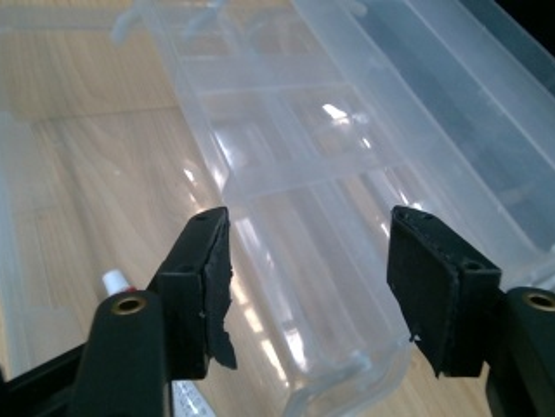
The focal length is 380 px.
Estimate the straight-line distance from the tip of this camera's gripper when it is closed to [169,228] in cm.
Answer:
22.7

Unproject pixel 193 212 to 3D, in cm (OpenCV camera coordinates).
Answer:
(-7.4, 0.4, 33.0)

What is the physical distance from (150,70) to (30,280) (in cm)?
25.1

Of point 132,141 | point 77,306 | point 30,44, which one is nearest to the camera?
point 77,306

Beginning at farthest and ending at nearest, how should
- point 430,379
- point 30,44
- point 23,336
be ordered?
point 430,379, point 30,44, point 23,336

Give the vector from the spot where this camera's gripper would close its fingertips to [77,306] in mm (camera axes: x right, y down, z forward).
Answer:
(-151, 63, 153)

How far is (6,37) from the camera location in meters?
0.266

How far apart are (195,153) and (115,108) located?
9.1 cm

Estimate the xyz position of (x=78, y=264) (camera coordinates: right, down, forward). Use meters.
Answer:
(-0.148, 0.042, 0.281)

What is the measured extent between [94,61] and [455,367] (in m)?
0.422

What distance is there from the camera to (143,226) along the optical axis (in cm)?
31.1

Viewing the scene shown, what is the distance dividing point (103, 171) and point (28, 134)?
0.072m

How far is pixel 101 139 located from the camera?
13.57 inches

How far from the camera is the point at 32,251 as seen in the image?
27.6cm

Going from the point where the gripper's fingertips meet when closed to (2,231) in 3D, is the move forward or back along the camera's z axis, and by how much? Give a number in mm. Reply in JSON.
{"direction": "forward", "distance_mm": 74}

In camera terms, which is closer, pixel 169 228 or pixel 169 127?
pixel 169 228

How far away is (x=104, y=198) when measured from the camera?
1.032ft

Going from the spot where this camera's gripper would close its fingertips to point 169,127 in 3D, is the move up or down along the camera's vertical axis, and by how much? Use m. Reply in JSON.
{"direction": "up", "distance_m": 0.087}

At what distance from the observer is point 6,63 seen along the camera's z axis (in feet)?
0.926

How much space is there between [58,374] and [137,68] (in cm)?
40.4

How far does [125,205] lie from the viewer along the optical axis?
317 millimetres

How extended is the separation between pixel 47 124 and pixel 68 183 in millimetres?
68

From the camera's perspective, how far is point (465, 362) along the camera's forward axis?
0.074 meters

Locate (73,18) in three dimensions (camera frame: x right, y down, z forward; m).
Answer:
(-0.154, -0.144, 0.283)

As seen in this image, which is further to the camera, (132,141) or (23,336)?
(132,141)

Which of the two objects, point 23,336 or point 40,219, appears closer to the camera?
point 23,336

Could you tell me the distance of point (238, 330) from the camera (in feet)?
0.944
